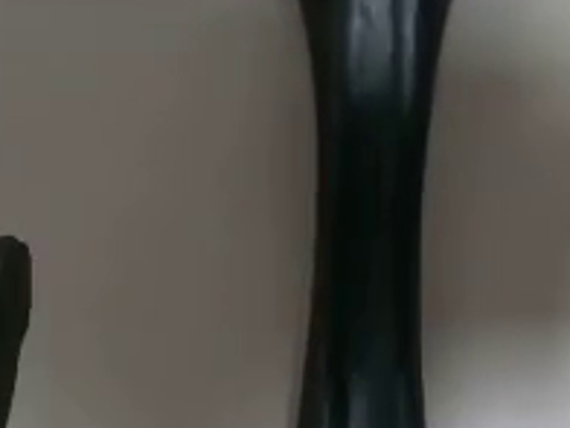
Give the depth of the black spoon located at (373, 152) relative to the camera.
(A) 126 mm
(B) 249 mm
(A)
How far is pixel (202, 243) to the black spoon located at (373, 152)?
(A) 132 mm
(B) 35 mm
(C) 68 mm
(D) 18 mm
(B)
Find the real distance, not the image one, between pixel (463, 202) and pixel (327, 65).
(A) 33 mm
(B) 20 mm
(A)
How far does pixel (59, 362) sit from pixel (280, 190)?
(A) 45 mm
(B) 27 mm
(A)
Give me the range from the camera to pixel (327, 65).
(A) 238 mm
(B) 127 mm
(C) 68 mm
(B)
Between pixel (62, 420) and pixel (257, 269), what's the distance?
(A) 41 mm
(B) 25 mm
(A)
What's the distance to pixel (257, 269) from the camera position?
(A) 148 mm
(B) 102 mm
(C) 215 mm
(A)
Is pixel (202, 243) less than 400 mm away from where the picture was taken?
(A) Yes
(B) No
(A)
